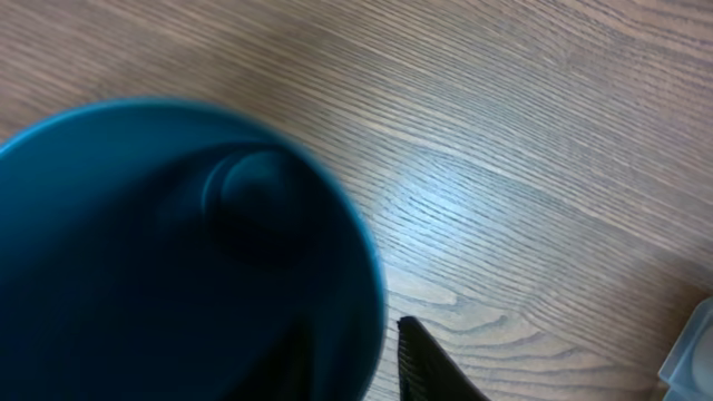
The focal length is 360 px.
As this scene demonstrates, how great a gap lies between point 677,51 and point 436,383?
12.32 inches

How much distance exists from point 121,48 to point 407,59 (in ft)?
0.61

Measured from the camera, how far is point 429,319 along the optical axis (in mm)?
258

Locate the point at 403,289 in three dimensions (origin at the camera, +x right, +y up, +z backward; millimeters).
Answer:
(32, -61, -255)

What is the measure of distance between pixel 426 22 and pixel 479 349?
0.760 feet

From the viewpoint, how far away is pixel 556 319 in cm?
26.2

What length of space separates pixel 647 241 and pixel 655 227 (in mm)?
11

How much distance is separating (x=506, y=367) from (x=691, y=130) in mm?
215

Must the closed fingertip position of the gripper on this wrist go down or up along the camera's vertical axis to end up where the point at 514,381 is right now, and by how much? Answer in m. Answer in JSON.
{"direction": "down", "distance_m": 0.099}

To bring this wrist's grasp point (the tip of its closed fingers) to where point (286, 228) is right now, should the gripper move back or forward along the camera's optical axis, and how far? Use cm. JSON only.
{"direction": "forward", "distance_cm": 13.8}

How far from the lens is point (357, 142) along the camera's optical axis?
9.64 inches

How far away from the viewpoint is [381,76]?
9.53 inches

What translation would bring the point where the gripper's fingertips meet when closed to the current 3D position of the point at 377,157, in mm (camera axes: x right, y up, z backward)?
(14, 64, -151)

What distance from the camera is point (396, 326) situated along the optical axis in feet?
0.84

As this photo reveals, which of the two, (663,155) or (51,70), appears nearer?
(51,70)

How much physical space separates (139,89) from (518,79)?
25.4cm

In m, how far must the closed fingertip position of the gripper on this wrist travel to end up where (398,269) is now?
0.16

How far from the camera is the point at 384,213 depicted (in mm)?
250

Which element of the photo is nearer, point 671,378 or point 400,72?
point 400,72

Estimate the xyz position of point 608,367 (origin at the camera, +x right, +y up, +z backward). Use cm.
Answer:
(18.8, -12.4, -26.8)

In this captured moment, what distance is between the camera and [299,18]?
236 millimetres

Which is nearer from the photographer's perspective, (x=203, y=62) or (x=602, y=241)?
(x=203, y=62)

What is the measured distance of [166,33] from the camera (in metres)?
0.23

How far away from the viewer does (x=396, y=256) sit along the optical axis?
0.25m

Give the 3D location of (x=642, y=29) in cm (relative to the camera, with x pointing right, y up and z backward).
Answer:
(19.6, 11.9, -24.7)
